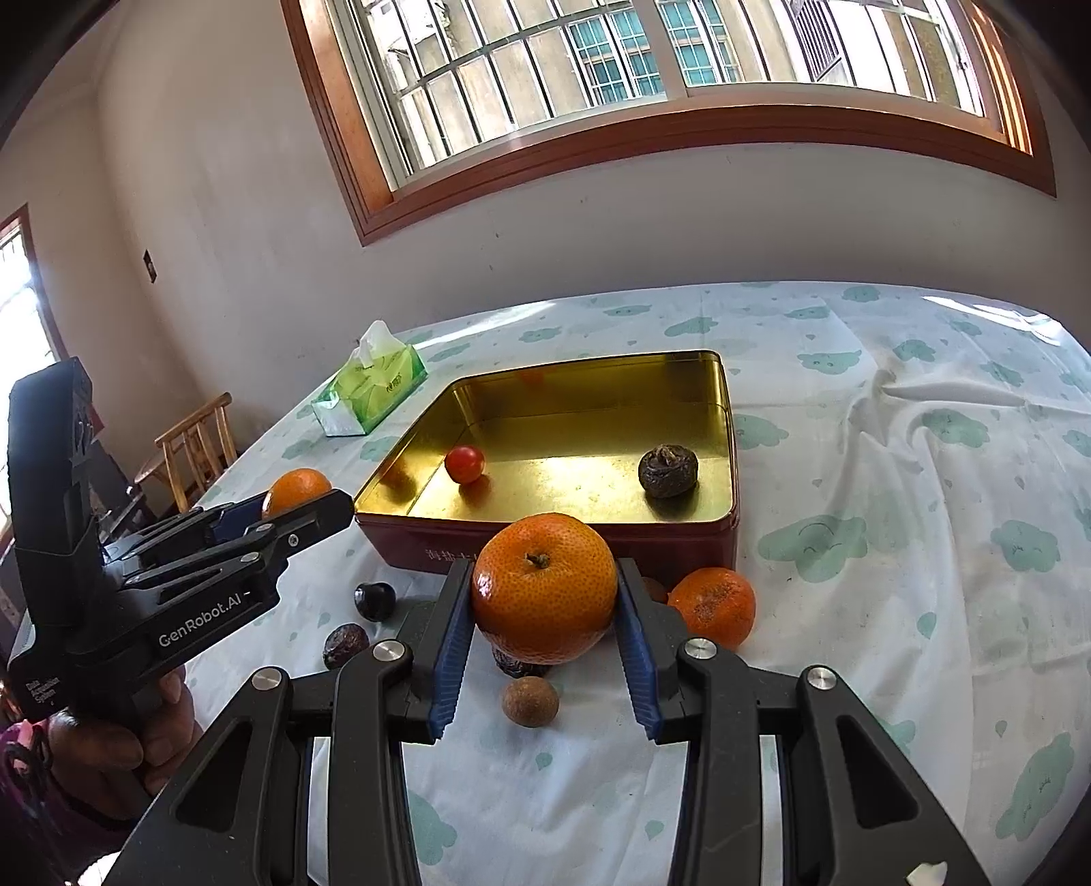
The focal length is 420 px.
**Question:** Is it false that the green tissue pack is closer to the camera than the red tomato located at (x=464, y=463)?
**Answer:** yes

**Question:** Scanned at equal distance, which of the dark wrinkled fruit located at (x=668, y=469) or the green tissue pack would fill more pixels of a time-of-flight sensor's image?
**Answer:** the green tissue pack

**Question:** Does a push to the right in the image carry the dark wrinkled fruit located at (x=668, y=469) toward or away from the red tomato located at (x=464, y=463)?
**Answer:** away from

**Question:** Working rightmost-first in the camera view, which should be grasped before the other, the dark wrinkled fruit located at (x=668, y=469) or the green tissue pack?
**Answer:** the dark wrinkled fruit

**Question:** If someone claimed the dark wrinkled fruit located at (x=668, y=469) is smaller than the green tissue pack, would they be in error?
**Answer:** no

